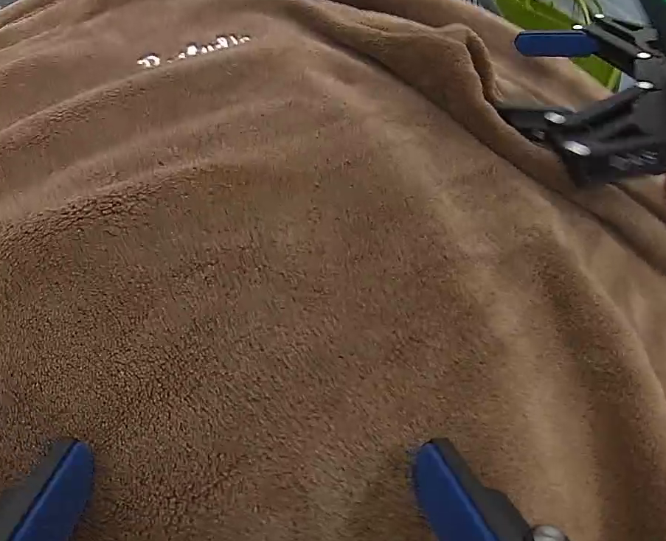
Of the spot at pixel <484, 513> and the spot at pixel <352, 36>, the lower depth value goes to the spot at pixel <484, 513>.
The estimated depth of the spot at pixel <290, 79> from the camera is 0.19 m.
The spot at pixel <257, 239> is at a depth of 0.14 m.
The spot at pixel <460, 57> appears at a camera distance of 0.19 m.
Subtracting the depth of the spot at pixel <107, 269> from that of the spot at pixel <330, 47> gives 0.09 m.
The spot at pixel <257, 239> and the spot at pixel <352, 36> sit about 0.14 m from each other.
